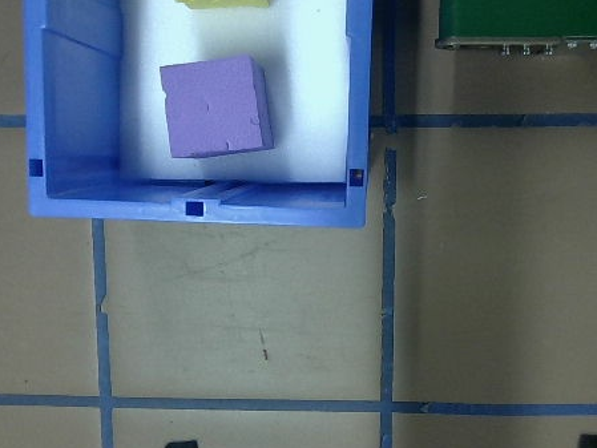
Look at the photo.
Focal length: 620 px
How far away does the purple block at pixel x=217, y=108 sit from the point where this was shot?
A) 12 inches B) 16 inches
B) 16 inches
Depth estimate for point x=1, y=285, please.
A) 10 inches B) 3 inches C) 21 inches D) 5 inches
C) 21 inches
I'd like to know the distance between the purple block at pixel x=217, y=108 and point x=553, y=400.
A) 3 inches B) 7 inches C) 14 inches
C) 14 inches
